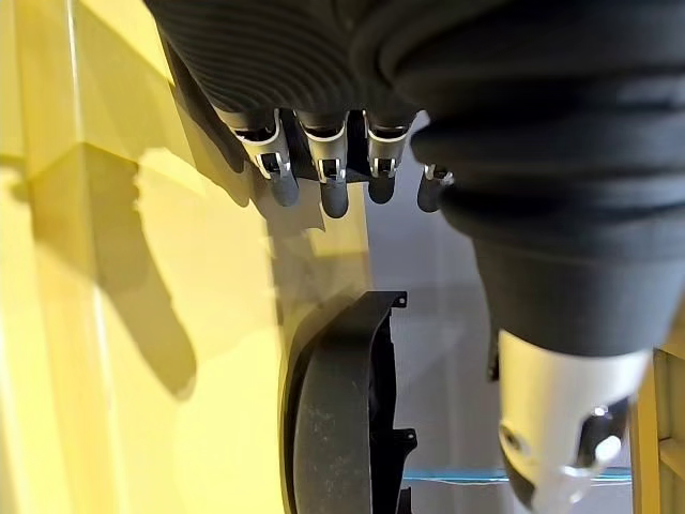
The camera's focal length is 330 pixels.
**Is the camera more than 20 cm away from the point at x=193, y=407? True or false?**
False

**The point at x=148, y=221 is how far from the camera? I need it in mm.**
Roughly 104 mm

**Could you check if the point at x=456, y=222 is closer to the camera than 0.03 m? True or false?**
False

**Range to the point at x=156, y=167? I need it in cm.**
Roughly 10.8 cm

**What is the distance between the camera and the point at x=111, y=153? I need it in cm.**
Roughly 9.2 cm

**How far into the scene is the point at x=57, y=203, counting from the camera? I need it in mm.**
Roughly 81 mm

